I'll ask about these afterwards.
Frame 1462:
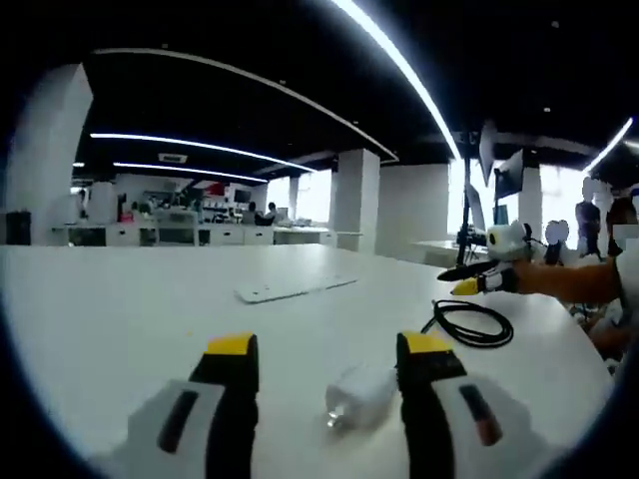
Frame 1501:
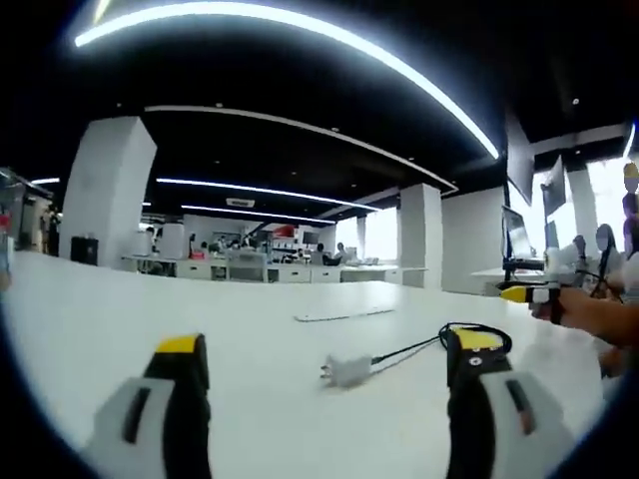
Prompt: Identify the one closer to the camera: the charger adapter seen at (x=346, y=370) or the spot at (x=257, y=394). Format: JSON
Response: {"answer": "spot at (x=257, y=394)"}

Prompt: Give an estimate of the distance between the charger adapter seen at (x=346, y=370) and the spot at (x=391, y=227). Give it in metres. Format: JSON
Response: {"answer_m": 5.77}

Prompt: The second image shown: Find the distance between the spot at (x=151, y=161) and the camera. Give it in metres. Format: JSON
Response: {"answer_m": 2.43}

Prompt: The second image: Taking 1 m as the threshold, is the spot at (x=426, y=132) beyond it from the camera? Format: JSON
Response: {"answer": true}

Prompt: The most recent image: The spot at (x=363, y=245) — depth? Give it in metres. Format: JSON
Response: {"answer_m": 6.05}

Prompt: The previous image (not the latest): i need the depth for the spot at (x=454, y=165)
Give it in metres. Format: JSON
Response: {"answer_m": 4.15}

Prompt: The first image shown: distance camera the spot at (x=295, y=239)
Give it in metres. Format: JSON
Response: {"answer_m": 3.34}

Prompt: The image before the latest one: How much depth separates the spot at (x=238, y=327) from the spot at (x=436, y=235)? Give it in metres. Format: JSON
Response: {"answer_m": 4.23}

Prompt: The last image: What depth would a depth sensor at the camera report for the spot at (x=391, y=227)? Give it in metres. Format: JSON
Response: {"answer_m": 5.64}

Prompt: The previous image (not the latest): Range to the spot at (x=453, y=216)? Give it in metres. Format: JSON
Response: {"answer_m": 4.20}

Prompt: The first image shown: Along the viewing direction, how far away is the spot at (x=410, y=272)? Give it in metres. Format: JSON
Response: {"answer_m": 0.64}

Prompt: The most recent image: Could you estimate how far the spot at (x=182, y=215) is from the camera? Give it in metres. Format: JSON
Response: {"answer_m": 5.02}

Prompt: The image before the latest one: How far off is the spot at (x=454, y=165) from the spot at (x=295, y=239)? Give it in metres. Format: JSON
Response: {"answer_m": 4.11}

